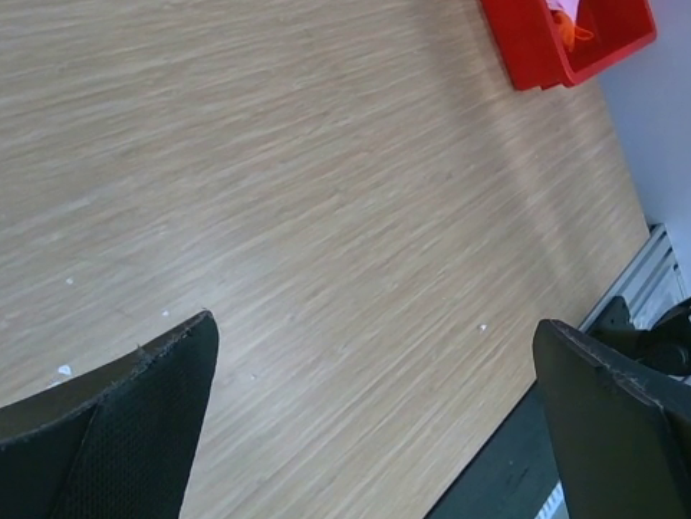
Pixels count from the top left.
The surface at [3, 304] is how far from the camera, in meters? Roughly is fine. 0.32 meters
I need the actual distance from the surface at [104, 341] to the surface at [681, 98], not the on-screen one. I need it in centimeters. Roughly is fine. 80 centimeters
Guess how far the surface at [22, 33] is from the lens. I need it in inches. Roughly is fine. 14 inches
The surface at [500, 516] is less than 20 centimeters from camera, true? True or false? False
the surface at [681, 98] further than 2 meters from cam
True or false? False
